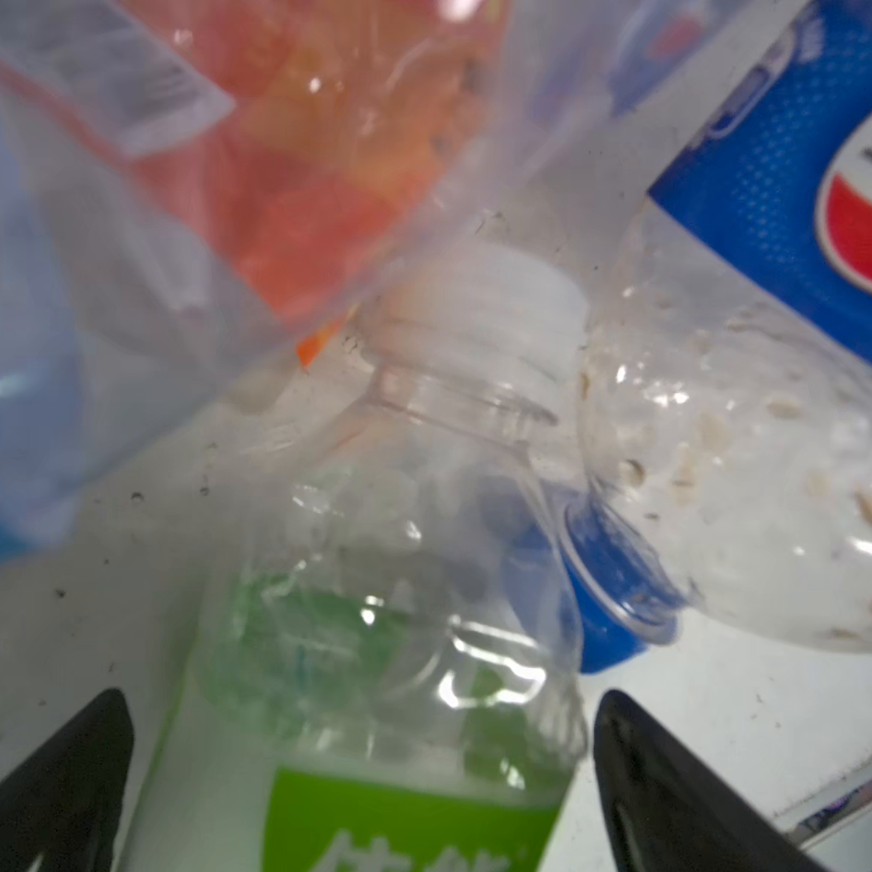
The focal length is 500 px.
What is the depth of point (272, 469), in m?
0.107
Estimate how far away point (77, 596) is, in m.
0.102
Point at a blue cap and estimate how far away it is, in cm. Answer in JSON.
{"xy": [600, 593], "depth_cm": 9.1}
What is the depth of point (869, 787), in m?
0.152
